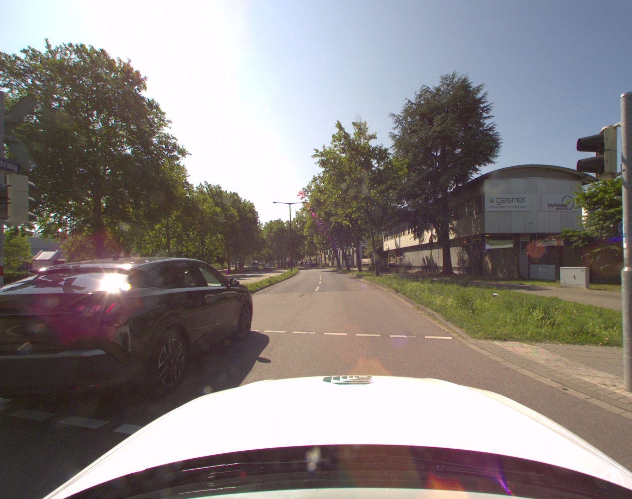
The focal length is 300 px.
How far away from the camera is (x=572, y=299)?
10.1m

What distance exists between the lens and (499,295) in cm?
1077

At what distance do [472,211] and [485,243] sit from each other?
4.61 meters

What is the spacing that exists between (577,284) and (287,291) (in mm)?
14614

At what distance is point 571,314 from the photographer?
6.10 metres

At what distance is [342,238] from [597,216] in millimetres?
33859

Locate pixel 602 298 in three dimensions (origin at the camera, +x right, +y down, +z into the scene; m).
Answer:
(10.62, 1.79, 10.19)

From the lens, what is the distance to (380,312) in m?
8.53

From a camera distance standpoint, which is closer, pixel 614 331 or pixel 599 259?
pixel 614 331

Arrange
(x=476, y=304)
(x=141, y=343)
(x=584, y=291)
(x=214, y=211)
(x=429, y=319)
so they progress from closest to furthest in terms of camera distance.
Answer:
(x=141, y=343)
(x=429, y=319)
(x=476, y=304)
(x=584, y=291)
(x=214, y=211)

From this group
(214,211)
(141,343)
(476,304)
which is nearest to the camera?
(141,343)

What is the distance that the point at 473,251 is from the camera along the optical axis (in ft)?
91.8

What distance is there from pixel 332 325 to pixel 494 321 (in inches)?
140

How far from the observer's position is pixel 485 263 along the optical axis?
85.2 feet

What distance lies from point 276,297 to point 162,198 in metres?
19.3

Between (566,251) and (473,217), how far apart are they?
9157mm

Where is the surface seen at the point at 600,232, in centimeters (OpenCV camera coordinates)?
(1443, -89, 1411)

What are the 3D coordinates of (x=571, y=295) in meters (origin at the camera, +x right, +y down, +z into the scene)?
(10.41, 1.83, 11.32)

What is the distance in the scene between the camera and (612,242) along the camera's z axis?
1457 cm

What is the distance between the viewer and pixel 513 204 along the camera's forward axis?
24810 millimetres

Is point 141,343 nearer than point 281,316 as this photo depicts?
Yes

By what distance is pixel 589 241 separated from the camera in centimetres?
1495

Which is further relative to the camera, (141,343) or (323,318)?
(323,318)
